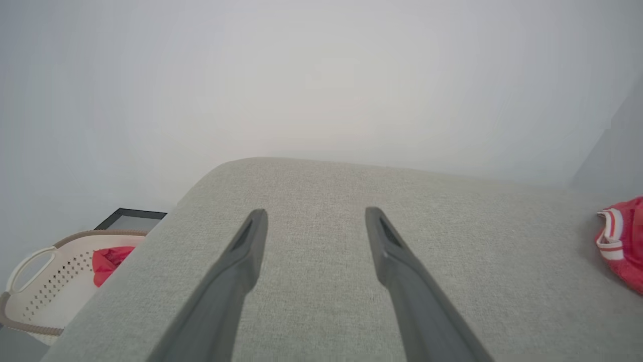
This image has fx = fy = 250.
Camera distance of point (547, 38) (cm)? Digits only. 50.0
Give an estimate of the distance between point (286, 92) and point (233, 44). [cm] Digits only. 15.1
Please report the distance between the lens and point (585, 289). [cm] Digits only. 24.0
